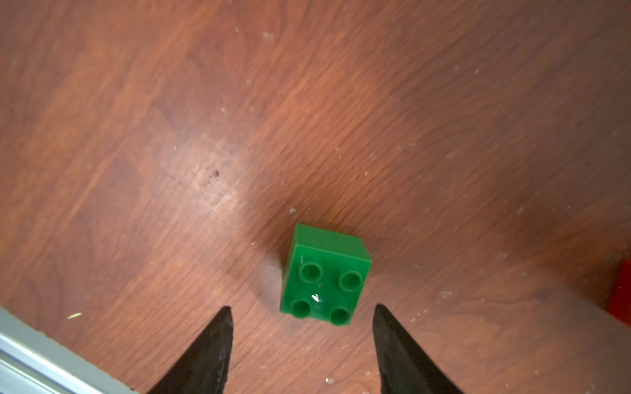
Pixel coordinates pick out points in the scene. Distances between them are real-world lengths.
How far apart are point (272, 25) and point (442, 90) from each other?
0.236 feet

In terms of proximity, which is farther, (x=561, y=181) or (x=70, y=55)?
(x=561, y=181)

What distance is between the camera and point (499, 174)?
10.2 centimetres

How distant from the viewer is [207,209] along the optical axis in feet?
0.332

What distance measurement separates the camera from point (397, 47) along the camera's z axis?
86mm

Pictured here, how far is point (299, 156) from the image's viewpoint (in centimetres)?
9.6

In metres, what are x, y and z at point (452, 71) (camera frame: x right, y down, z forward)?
(0.060, -0.046, 0.089)

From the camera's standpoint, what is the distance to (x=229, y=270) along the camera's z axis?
110 mm

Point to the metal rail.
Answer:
[34, 348]

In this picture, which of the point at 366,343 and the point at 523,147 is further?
the point at 366,343

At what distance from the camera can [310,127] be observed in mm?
93

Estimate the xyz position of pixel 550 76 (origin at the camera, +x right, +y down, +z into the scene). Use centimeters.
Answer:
(10.2, -4.5, 9.1)

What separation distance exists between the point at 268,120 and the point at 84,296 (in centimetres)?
12.6

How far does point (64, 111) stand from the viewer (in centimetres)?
8.8

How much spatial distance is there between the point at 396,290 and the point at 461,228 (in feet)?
0.145

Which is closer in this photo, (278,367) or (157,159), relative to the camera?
(157,159)

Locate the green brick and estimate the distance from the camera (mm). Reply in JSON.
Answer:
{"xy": [324, 276], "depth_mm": 90}

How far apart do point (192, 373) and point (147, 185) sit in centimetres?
7.2

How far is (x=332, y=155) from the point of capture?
0.316 feet
